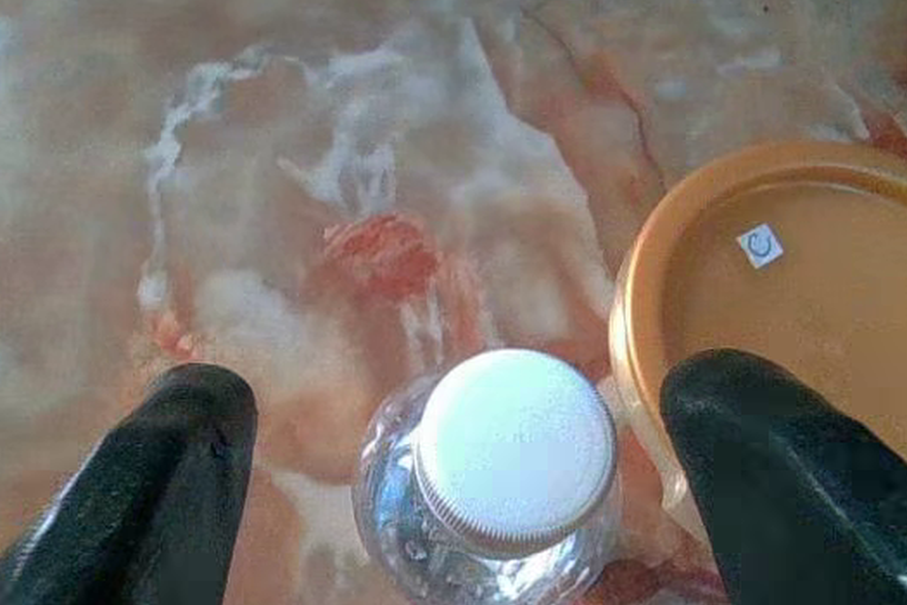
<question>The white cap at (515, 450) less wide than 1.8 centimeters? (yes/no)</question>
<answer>No</answer>
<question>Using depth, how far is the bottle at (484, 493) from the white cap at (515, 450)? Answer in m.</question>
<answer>Approximately 0.008 meters</answer>
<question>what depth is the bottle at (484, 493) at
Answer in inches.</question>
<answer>Approximately 4.0 inches</answer>
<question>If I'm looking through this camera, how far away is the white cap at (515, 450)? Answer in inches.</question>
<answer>Approximately 4.1 inches</answer>
